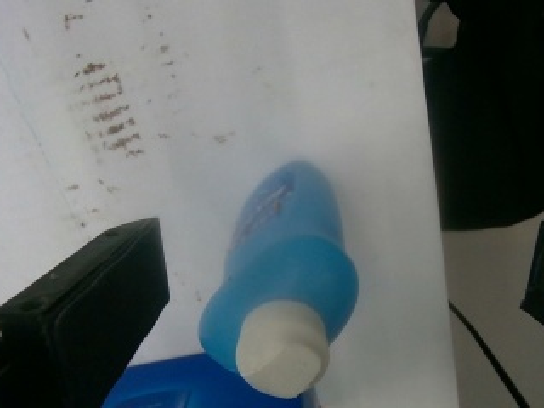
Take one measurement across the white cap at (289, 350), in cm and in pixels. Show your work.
Actual span ≈ 3.1 cm
Endpoints: (237, 350), (327, 350)
Span in pixels = 327 - 237 = 90 px
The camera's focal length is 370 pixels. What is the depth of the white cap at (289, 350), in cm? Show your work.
Distance = focal length × actual span / span in pixels = 370 × 3.1 / 90 = 12.7 cm
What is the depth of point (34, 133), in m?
0.280
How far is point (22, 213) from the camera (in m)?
0.299
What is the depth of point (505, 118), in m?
0.351
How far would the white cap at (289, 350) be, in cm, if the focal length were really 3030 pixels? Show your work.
Distance = focal length × actual span / span in pixels = 3030 × 3.1 / 90 = 104.4 cm
